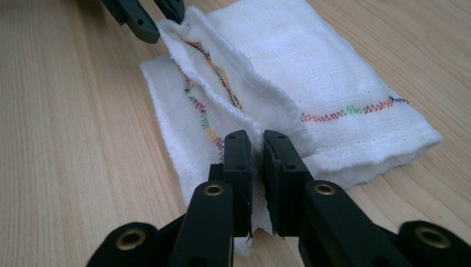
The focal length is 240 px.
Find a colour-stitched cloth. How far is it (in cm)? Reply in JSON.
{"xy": [278, 61], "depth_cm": 14.3}
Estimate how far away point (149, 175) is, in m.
0.142
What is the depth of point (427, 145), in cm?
12.9
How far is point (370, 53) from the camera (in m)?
0.193
